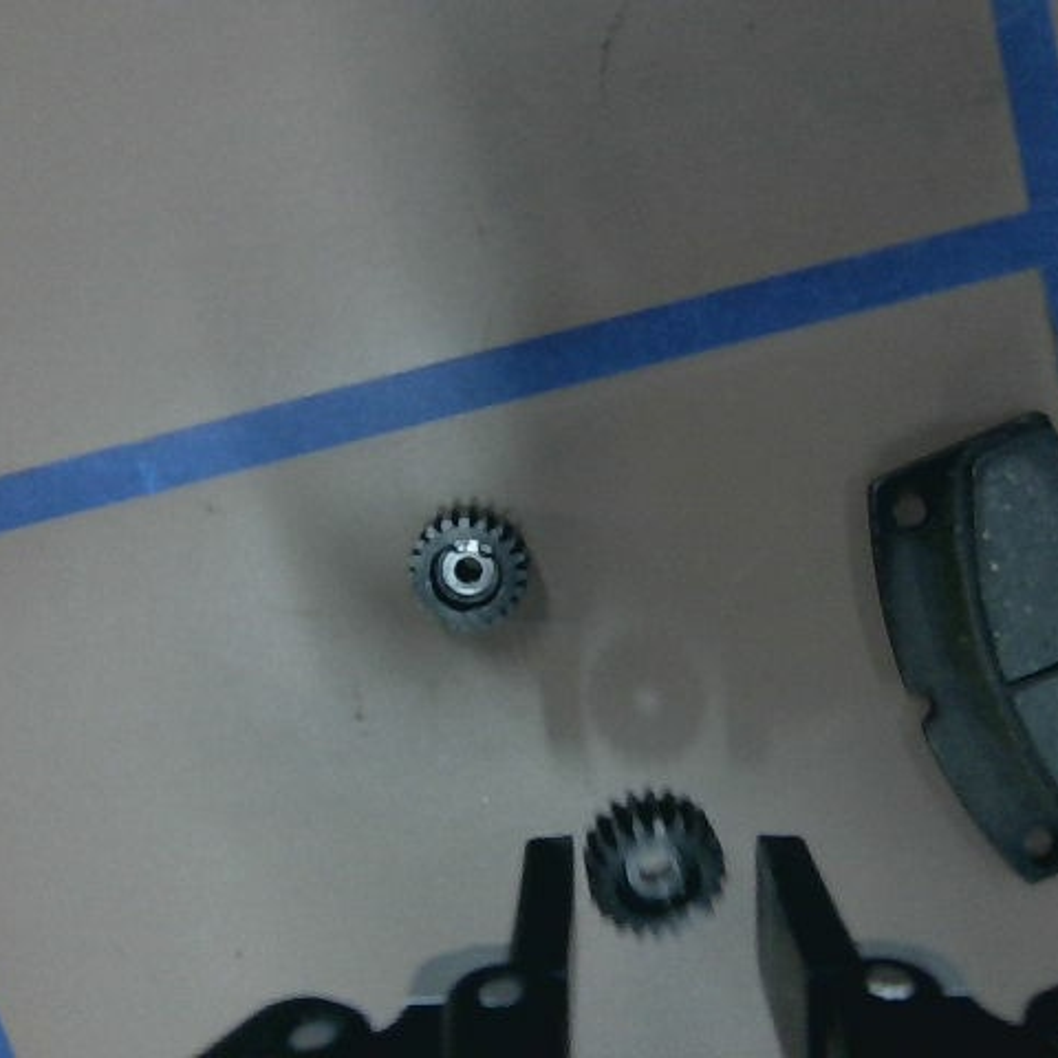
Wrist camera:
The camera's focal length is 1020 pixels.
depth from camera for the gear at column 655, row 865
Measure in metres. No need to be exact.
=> around 0.15 metres
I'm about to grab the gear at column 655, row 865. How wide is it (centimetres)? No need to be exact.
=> around 2 centimetres
